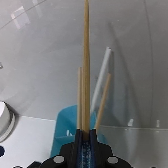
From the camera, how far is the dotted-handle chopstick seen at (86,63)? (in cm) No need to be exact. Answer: 13
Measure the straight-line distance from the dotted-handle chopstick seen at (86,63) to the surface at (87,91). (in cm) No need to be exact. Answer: 3
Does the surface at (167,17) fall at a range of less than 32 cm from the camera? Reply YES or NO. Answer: YES
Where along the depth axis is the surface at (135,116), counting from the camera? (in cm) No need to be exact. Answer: 30
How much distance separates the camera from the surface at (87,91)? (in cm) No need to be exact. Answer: 13
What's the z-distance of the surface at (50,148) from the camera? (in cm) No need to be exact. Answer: 36
